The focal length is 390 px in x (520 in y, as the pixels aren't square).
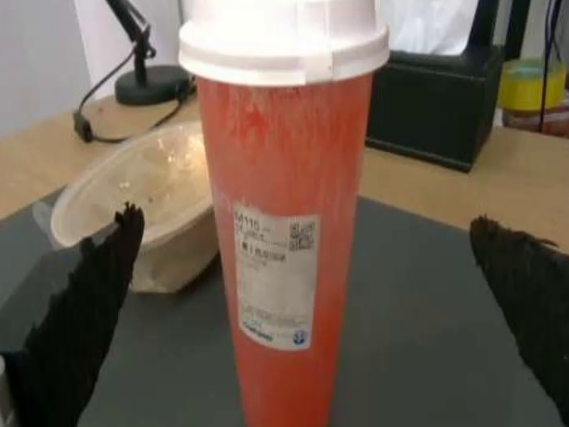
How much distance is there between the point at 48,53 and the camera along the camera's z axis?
3.461 ft

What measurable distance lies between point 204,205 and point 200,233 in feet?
0.087

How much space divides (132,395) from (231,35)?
0.675 feet

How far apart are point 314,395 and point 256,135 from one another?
11.9 centimetres

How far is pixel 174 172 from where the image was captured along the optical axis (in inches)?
16.31

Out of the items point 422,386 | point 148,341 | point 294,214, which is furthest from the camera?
point 148,341

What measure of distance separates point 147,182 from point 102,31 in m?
0.838

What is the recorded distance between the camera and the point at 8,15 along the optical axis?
961 mm

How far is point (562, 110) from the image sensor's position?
774mm

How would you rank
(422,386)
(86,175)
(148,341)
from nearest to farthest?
(422,386) → (148,341) → (86,175)

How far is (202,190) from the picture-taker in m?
0.409

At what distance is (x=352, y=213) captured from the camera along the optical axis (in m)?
0.183

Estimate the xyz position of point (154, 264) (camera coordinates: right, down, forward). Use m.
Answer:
(-0.099, 0.029, 0.296)

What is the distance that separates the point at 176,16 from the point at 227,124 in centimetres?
84.6

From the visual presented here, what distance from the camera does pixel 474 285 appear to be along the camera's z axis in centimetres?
33.6

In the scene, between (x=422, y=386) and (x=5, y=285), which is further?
(x=5, y=285)

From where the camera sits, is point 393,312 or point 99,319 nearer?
point 99,319

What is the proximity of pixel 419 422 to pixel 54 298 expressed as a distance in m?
0.228

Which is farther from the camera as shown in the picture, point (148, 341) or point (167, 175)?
point (167, 175)

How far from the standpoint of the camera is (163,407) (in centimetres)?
25.7

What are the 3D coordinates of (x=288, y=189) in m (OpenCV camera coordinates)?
(0.001, -0.007, 0.156)

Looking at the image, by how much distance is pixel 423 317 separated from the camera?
31.1cm

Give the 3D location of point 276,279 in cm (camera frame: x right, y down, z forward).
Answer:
(-0.4, 2.2, 17.6)
